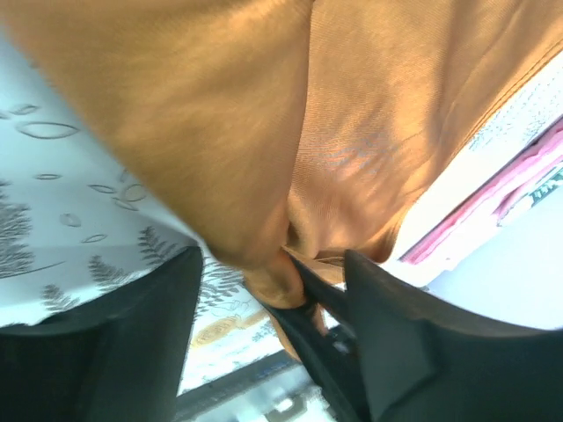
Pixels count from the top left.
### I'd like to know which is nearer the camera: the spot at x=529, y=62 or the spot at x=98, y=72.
spot at x=98, y=72

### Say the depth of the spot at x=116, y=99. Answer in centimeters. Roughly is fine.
8

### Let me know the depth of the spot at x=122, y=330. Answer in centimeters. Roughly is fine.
7

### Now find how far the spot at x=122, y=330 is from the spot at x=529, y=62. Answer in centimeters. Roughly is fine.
24

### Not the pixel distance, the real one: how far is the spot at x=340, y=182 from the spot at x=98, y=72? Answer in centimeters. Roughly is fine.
12

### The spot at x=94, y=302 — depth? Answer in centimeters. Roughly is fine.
9

